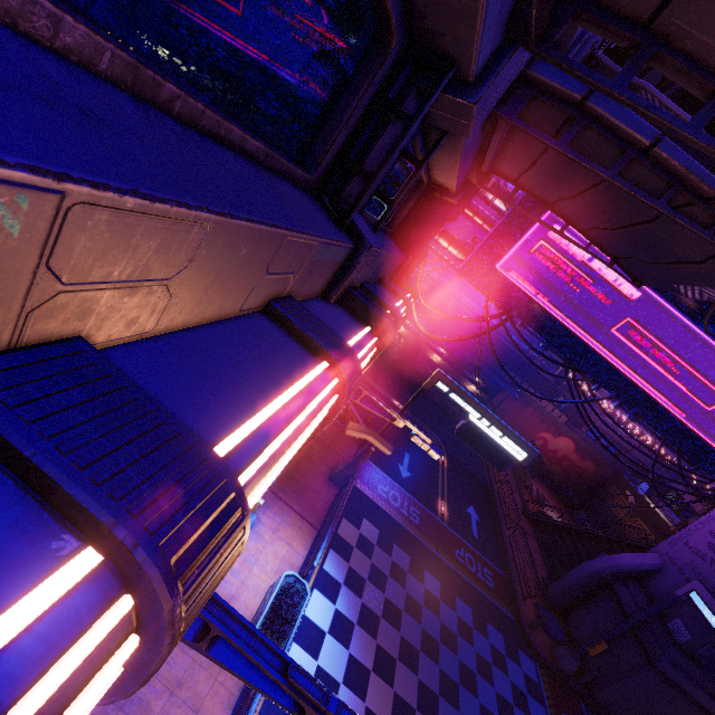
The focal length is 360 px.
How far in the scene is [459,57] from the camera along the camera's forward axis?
2795 mm

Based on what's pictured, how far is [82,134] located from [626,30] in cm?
367

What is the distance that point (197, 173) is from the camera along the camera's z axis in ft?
4.86

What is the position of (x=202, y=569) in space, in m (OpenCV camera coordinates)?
(-0.45, 0.61, 1.03)

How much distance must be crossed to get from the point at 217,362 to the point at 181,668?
10251mm

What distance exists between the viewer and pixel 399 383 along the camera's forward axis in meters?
33.7

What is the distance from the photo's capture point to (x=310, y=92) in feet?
8.44

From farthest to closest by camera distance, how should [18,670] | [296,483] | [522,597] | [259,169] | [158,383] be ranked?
[522,597] → [296,483] → [259,169] → [158,383] → [18,670]

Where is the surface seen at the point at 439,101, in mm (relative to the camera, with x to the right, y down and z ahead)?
(778, -2430, 3389)

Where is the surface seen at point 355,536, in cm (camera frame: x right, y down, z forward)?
(-7, 763, 1521)

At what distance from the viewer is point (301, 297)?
3.32 meters

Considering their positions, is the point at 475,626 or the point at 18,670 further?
the point at 475,626

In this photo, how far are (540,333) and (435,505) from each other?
40.2ft

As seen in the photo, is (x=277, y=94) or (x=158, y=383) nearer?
(x=158, y=383)

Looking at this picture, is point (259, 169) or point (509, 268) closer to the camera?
point (259, 169)

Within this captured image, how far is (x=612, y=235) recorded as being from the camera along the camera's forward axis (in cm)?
639

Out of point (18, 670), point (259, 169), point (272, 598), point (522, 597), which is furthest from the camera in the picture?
point (522, 597)

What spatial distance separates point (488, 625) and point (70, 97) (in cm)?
2102

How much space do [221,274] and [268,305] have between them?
0.85 m

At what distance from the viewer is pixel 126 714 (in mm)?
7234

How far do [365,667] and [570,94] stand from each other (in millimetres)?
14690

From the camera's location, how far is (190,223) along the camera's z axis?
134 cm

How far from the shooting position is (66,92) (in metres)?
1.05
